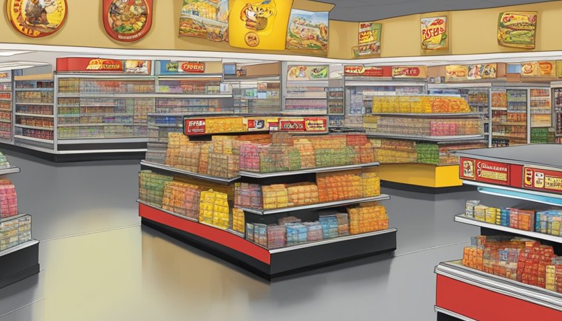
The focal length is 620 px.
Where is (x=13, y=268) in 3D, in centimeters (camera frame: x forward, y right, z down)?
(550, -242, 98)

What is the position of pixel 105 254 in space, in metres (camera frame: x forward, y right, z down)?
(6.58, -1.88, 1.01)

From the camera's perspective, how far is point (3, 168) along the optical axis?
5.55 m

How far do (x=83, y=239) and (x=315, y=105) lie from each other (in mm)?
8527

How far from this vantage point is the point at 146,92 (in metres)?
14.7

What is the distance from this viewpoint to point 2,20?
33.5 feet

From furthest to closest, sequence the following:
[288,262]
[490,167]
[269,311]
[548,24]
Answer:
[548,24] > [288,262] > [269,311] > [490,167]

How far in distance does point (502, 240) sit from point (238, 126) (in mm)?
3953

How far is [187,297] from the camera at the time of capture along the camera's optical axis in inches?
206

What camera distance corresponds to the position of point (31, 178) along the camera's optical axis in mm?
11877

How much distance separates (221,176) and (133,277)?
4.73 ft

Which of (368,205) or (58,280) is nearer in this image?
(58,280)

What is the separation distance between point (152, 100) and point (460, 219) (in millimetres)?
11431

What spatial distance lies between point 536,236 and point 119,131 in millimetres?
11977

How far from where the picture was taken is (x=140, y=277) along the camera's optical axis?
578 cm

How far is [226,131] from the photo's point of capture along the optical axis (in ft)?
24.7

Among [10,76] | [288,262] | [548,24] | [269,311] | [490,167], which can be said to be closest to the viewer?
[490,167]

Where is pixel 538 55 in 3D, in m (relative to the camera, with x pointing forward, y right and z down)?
(13.37, 5.37, -2.21)

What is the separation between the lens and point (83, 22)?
1112 centimetres

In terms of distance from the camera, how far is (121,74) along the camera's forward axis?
1413cm

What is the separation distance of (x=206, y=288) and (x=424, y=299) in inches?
73.8

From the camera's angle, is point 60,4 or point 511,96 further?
point 511,96

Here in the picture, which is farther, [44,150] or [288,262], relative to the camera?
[44,150]
